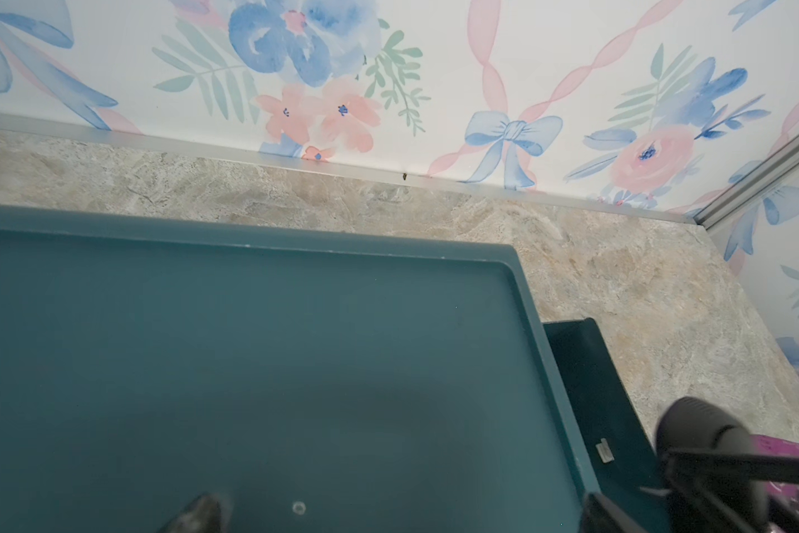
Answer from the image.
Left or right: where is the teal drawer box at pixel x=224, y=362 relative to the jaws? left
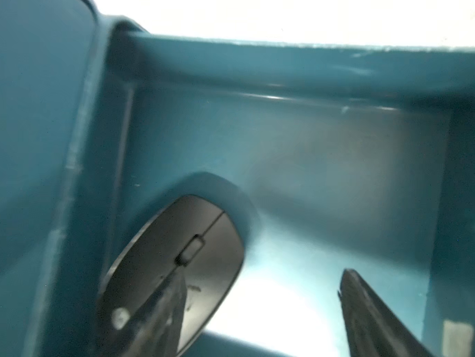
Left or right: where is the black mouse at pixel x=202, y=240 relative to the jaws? left
